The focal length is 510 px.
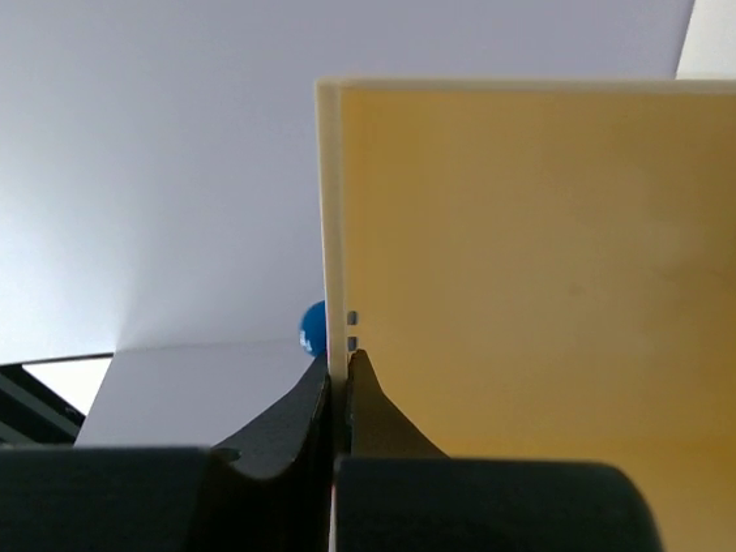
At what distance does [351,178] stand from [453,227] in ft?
0.139

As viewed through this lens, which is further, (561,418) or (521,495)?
(561,418)

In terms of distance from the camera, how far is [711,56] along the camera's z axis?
1.289 feet

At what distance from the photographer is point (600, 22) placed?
0.442 meters

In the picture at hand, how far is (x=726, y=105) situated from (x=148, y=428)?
2.713ft

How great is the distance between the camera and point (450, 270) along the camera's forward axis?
0.631ft

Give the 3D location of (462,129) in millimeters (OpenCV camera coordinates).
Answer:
(33, -50, 178)

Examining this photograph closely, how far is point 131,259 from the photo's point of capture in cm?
69.2

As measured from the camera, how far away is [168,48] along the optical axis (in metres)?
0.482

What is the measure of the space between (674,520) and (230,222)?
1.863 feet

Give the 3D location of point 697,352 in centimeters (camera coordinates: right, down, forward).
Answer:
(13.7, 3.2, 21.1)

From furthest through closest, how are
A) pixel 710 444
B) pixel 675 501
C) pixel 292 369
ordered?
1. pixel 292 369
2. pixel 710 444
3. pixel 675 501

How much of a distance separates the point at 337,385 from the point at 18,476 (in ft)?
0.272

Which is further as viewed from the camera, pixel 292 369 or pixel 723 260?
pixel 292 369

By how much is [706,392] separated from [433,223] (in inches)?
5.40

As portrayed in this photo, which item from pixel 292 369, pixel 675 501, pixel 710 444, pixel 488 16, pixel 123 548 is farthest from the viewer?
pixel 292 369

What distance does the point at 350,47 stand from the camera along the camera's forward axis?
1.563 ft

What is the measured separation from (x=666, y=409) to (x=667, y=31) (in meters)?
0.379

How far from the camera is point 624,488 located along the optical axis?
0.103ft

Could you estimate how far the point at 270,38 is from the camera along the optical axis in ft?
1.552

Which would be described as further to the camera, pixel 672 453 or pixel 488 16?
pixel 488 16

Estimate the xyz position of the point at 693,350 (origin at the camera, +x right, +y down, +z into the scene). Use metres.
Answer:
(0.136, 0.031, 0.211)

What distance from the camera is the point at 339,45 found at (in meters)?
0.475
